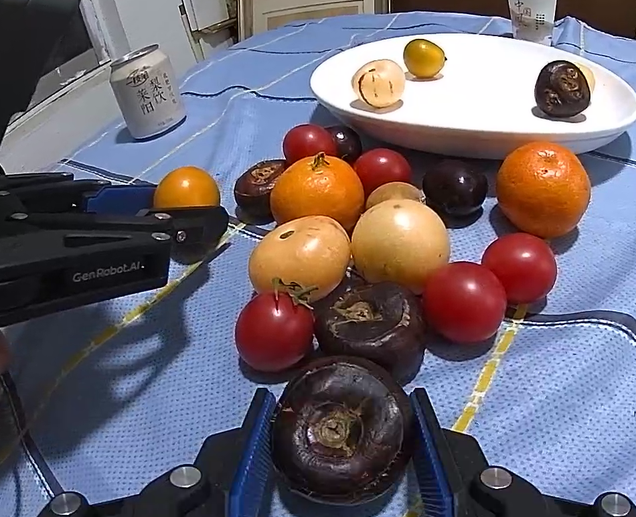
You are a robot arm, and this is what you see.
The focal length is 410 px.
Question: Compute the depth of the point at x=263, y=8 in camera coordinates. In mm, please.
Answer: 1427mm.

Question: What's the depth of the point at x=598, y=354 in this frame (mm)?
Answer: 128mm.

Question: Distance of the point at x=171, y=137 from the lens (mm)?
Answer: 381mm.

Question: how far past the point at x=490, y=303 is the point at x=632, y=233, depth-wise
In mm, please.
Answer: 38mm.

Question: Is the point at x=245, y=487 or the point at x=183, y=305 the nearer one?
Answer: The point at x=245, y=487.

